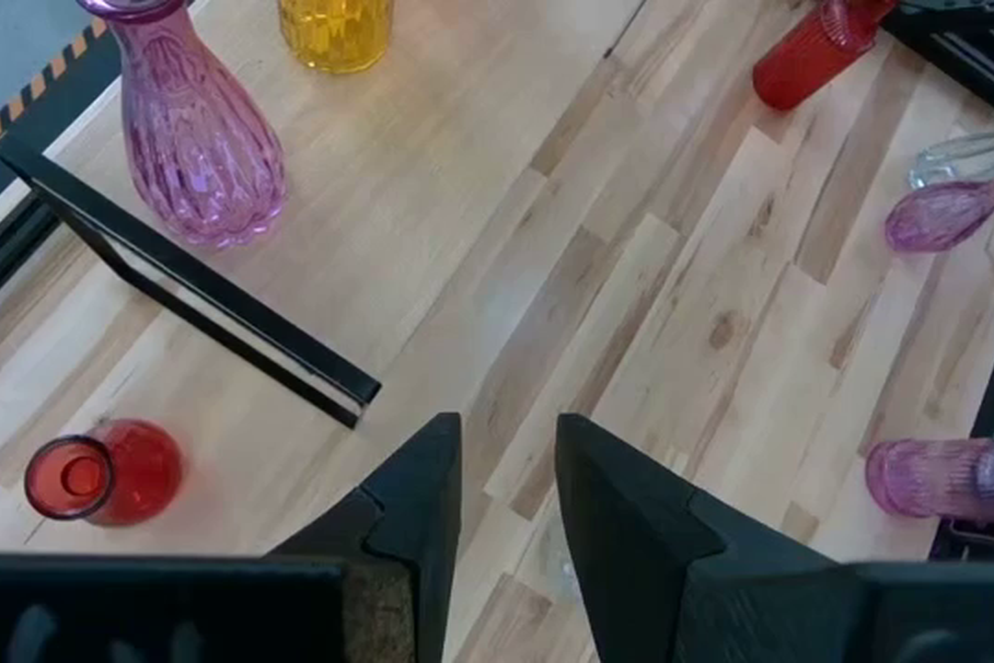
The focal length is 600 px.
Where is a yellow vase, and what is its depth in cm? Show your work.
Position in the image: (337, 30)
Edges: (286, 36), (389, 36)
Apparent span = 389 - 286 = 103 px
Real span ≈ 5.5 cm
Distance from the camera = focal length × real span / apparent span = 600 × 5.5 / 103 = 32.0 cm
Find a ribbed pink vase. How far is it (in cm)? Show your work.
Position in the image: (967, 479)
Edges: (956, 441), (956, 518)
Apparent span = 518 - 441 = 77 px
Real span ≈ 6.0 cm
Distance from the camera = focal length × real span / apparent span = 600 × 6.0 / 77 = 46.8 cm
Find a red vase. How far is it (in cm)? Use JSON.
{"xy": [104, 472], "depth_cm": 31.3}
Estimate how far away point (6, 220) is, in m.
0.406
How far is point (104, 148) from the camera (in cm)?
29.5
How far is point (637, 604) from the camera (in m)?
0.071
